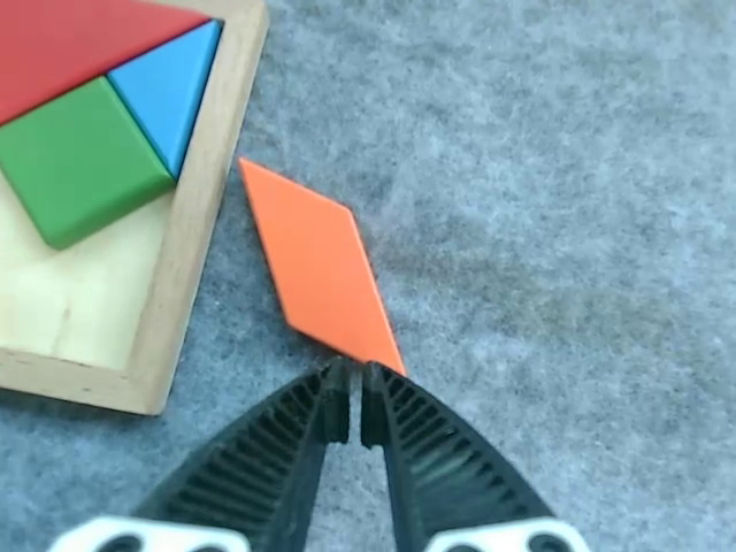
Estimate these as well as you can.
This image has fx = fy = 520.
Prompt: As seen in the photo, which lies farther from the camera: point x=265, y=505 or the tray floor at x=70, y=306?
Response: The tray floor at x=70, y=306

